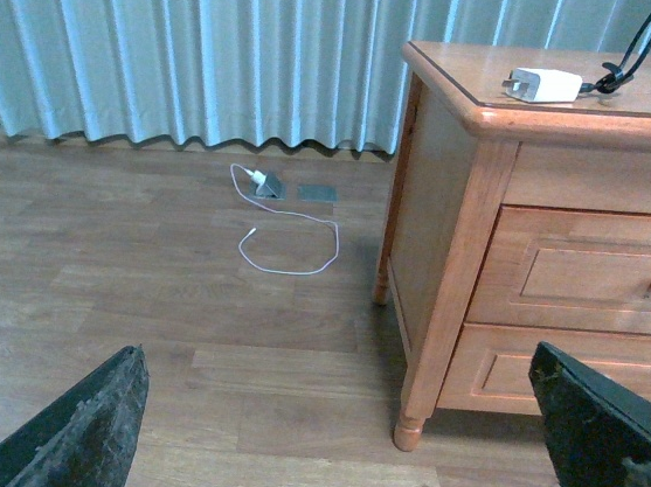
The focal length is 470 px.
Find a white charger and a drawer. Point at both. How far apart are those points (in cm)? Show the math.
White charger: pixel (528, 84), depth ≈ 39.5 cm
Drawer: pixel (562, 270), depth ≈ 48.2 cm
Difference across the image ≈ 17.8 cm
Depth difference = 48.2 − 39.5 = 8.7 cm
Distance = √(difference across the image² + depth difference²) = √(17.8² + 8.7²) = 19.8 cm
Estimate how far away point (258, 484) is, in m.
0.644
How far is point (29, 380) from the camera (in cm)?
79.3
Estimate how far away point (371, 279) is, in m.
1.072
